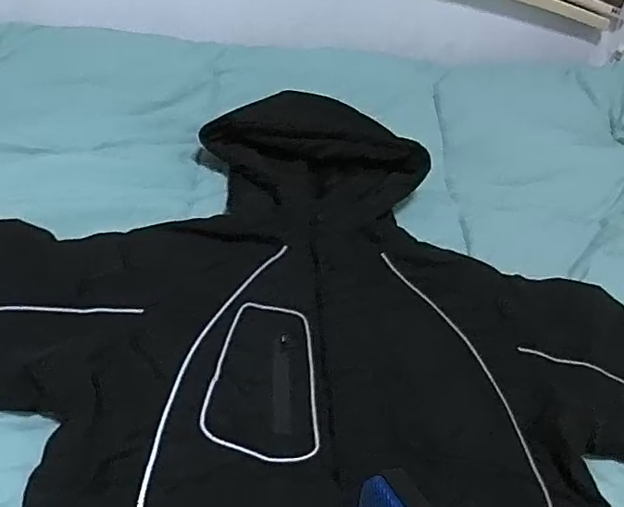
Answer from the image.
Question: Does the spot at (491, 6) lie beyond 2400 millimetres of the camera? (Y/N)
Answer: N.

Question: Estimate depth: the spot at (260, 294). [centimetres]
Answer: Approximately 56.2 centimetres.

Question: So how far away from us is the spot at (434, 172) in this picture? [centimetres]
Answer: Approximately 83.0 centimetres.

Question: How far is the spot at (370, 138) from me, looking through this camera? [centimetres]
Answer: Approximately 73.4 centimetres.

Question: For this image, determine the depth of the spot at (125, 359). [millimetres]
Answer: Approximately 455 millimetres.

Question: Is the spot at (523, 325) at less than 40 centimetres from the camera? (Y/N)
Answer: N.

